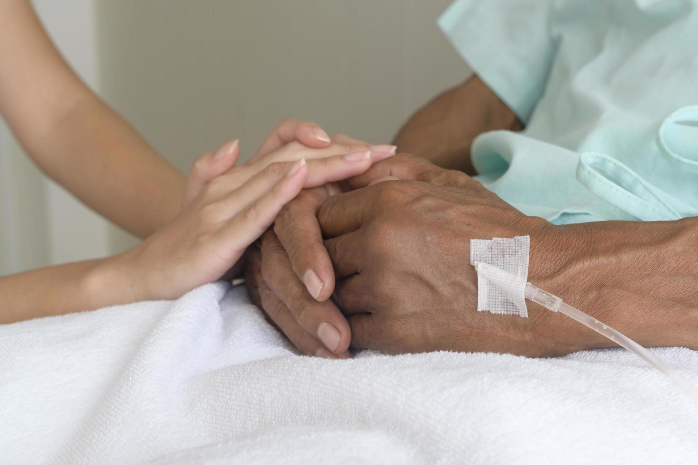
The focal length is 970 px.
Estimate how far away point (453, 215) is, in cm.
60.3
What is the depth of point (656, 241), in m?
0.57
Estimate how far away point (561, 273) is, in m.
0.57
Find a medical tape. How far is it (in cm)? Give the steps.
Position in the image: (505, 281)
Edges: (500, 237), (504, 314)
Span in the image = √((504 - 500)² + (314 - 237)²) = 77 px
True span ≈ 4.6 cm
Depth = focal length · true span / span in the image = 970 · 4.6 / 77 = 57.9 cm
